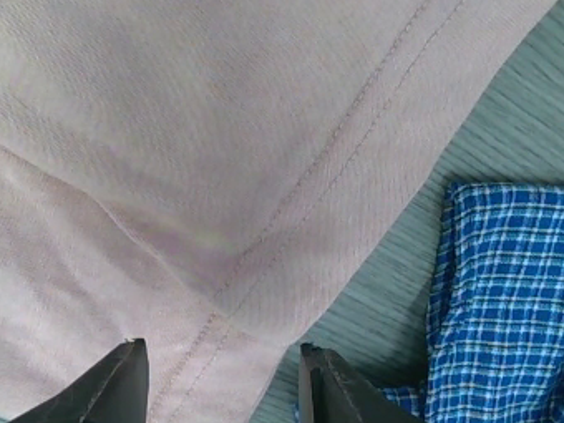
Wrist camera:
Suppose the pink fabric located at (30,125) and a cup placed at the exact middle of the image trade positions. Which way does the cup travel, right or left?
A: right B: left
B
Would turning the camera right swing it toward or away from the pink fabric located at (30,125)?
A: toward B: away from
B
